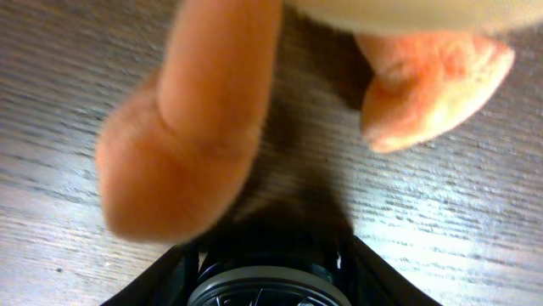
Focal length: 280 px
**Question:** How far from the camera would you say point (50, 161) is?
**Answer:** 87 mm

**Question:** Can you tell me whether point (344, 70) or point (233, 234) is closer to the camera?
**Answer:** point (344, 70)

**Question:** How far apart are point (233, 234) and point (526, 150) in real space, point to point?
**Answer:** 94 mm

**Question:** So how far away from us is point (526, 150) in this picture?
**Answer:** 80 mm

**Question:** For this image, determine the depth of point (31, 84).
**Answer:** 76 mm

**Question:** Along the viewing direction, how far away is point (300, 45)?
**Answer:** 69 mm

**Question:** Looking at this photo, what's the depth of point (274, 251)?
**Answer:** 77 mm

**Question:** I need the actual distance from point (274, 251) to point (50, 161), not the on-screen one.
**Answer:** 76 mm

